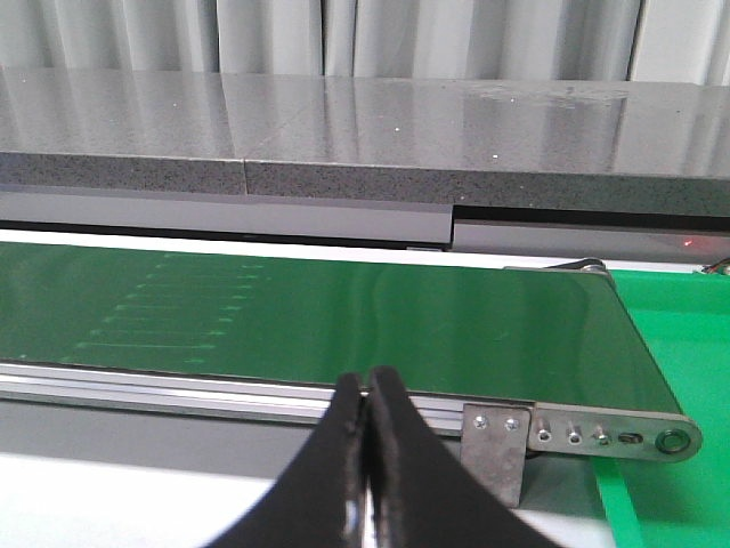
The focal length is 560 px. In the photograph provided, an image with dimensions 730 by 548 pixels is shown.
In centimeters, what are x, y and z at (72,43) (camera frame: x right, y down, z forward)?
(-57.9, -43.4, 113.6)

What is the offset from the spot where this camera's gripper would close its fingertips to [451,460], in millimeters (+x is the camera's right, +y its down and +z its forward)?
(10, -4, -37)

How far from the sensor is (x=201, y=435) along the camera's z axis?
365 mm

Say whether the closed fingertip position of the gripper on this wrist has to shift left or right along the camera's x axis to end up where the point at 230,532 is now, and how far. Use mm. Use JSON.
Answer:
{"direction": "left", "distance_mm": 18}

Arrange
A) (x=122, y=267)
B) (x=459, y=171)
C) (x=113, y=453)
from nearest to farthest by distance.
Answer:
(x=113, y=453) → (x=122, y=267) → (x=459, y=171)

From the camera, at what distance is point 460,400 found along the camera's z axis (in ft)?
0.974

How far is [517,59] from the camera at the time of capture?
3.519 feet

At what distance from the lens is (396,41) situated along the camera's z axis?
1084mm

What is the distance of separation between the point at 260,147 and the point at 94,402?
14.82 inches

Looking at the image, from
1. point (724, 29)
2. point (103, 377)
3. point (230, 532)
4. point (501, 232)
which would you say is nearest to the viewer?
point (230, 532)

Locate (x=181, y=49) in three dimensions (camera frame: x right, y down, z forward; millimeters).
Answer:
(-363, -427, 1145)

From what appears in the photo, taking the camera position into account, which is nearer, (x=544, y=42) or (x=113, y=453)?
(x=113, y=453)

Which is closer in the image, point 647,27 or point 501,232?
point 501,232

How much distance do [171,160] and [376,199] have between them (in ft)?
0.736

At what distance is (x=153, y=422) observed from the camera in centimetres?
38.0

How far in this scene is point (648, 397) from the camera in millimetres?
296

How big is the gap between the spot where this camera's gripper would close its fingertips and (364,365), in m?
0.205

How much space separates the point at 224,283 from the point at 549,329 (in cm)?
22.4

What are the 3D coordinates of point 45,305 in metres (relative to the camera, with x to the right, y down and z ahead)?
(-0.211, 0.030, 0.378)

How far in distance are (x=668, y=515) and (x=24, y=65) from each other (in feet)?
4.412

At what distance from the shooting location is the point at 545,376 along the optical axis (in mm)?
311

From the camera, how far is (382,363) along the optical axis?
322 millimetres

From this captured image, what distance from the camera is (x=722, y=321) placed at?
488 millimetres

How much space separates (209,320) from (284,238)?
0.962ft

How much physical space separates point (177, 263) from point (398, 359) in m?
0.204

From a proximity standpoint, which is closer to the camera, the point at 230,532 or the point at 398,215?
the point at 230,532

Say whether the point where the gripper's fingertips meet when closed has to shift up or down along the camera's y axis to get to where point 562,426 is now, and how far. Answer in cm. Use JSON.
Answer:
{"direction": "down", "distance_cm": 5.3}
